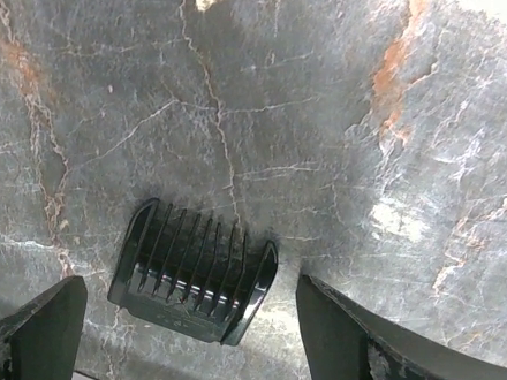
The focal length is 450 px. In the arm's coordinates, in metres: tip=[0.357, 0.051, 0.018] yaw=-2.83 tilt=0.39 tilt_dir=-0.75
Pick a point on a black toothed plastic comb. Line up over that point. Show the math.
Black toothed plastic comb: at (193, 278)
Going straight down, the gripper lands at: (191, 285)
Gap right in the picture ≈ 0.000 m
Gap up in the picture ≈ 0.003 m
Picture right, in the arm's axes = (cos(yaw), sin(yaw)) = (cos(-2.83), sin(-2.83)) = (-0.952, -0.307)
Picture up, in the arm's axes = (-sin(yaw), cos(yaw)) = (0.307, -0.952)
Move = gap right · picture right + gap up · picture up = 0.000 · (-0.952, -0.307) + 0.003 · (0.307, -0.952) = (0.001, -0.003) m
Target = tip + move = (0.357, 0.051) + (0.001, -0.003) = (0.358, 0.048) m
Distance to move = √(0.001² + (-0.003)²) = 0.003 m
Lined up before moving (within 0.02 m)? 0.003 < 0.02, so yes
